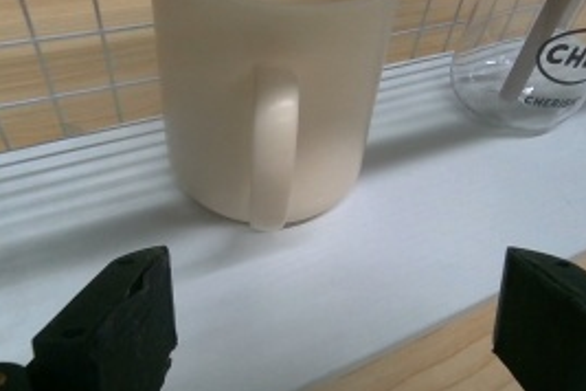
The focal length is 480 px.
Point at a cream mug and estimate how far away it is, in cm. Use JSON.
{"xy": [273, 49], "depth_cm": 13.6}
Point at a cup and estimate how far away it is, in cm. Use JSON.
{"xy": [545, 34], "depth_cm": 20.7}
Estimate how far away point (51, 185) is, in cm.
20.3
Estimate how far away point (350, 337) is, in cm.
17.1
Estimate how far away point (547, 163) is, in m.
0.240
